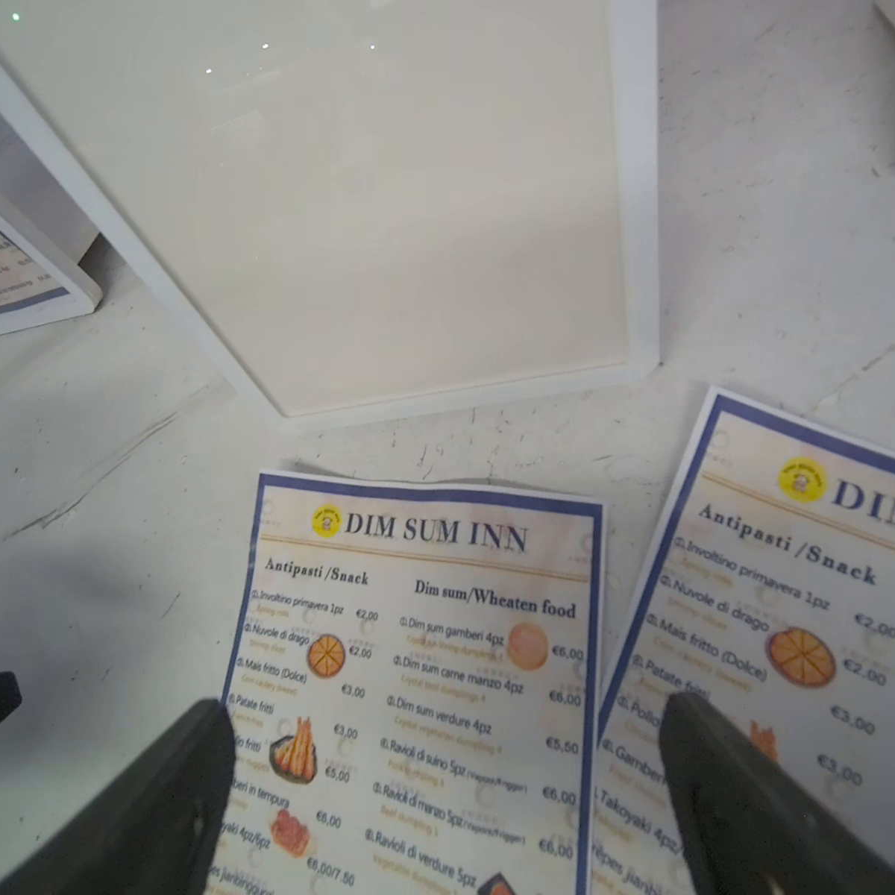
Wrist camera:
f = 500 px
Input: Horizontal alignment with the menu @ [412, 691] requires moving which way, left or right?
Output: left
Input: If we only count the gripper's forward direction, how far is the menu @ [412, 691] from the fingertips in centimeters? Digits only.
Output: 5.9
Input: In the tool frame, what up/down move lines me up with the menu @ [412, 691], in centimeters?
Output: down 6.6
